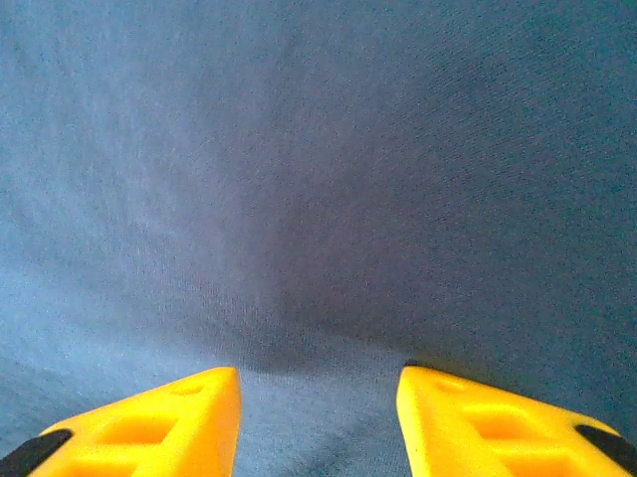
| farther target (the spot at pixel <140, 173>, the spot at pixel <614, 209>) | spot at pixel <140, 173> |
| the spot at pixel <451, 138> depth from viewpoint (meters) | 0.071 |
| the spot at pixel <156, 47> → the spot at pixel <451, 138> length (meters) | 0.067 |
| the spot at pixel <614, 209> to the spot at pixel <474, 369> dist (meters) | 0.041 |
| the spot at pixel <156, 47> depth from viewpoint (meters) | 0.087 |
